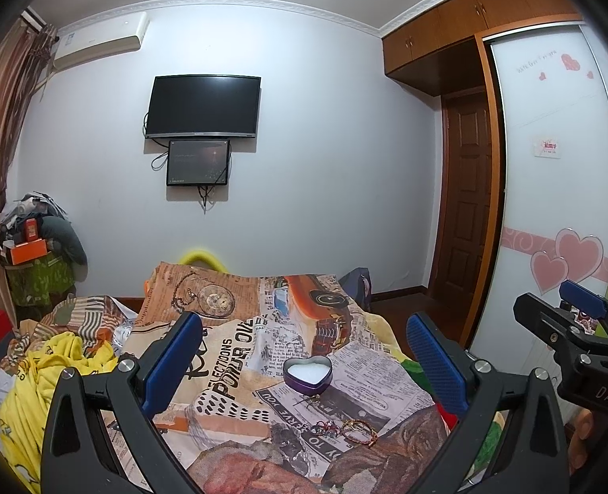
**Question:** Find the depth of point [176, 360]. Use m.
**Answer:** About 0.08 metres from the camera.

**Question:** At what distance from the camera does point [168, 191] appear? Use m.
**Answer:** It's about 1.36 metres away.

**Question:** What distance separates point [369, 138] from point [176, 360]? Use m.
**Answer:** About 1.96 metres apart.

**Question:** Which is the more faraway one, point [420, 342] or point [205, 238]?
**Answer:** The more distant is point [205, 238].

**Question:** Estimate the distance from the camera to point [369, 138]. Use m.
**Answer:** 1.73 metres or so.

**Question:** From point [171, 112], how far is point [420, 342]? Use m.
**Answer:** Roughly 1.64 metres in a straight line.

**Question:** How far does point [171, 112] lie from the point of view of this shot? Use m.
**Answer:** 1.18 metres or so.

